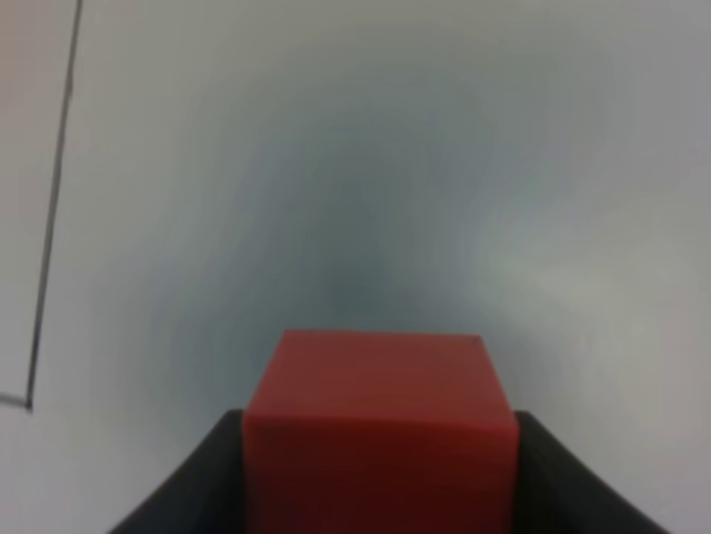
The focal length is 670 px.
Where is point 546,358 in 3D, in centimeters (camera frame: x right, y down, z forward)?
(6.6, 3.1, 24.1)

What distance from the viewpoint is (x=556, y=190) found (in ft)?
0.780

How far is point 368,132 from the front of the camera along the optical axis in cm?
24.2

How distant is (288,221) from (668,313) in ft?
0.453

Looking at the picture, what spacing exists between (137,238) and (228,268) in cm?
3.7

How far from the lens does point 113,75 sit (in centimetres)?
25.2

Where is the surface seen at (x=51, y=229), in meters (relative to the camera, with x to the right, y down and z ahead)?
(-0.118, -0.016, 0.259)

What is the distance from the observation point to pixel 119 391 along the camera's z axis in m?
0.261

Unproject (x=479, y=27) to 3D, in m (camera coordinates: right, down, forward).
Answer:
(0.041, -0.085, 0.237)

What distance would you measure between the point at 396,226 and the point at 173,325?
0.303 ft

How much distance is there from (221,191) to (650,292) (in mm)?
157

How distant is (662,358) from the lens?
0.238 meters

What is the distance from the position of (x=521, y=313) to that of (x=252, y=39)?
0.137 m

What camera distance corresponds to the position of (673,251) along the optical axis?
23.5cm

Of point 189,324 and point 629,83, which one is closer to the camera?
point 629,83

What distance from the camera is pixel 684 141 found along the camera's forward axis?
0.232 m

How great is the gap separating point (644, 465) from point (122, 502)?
0.641ft

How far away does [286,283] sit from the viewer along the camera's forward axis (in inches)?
9.83

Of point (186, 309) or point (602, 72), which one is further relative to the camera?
point (186, 309)

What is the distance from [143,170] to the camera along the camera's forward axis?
253 mm
